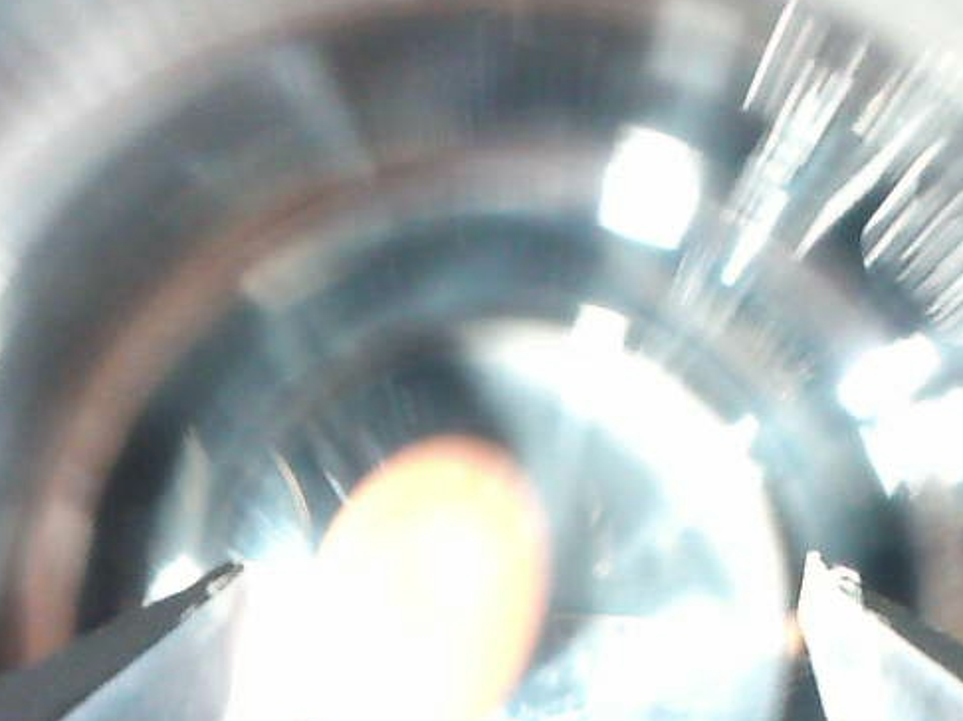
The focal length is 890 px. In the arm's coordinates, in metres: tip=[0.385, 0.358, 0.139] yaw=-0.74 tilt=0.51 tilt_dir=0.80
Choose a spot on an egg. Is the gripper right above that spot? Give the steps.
Egg: pixel (427, 605)
Where the gripper would land: (539, 588)
Offset right in the image: about -0.026 m
Offset up in the image: about -0.004 m
Image right, in the arm's axes = (cos(yaw), sin(yaw)) = (cos(-0.74), sin(-0.74)) = (0.738, -0.674)
Image up, in the arm's axes = (-sin(yaw), cos(yaw)) = (0.674, 0.738)
Move = offset right * image right + offset up * image up = -0.026 * (0.738, -0.674) + (-0.004) * (0.674, 0.738) = (-0.022, 0.015) m
New position = tip + move = (0.385, 0.358) + (-0.022, 0.015) = (0.363, 0.373) m
Distance to move = sqrt((-0.022)^2 + 0.015^2) = 0.027 m
Lined up (within 0.02 m)? 0.027 >= 0.02, so no
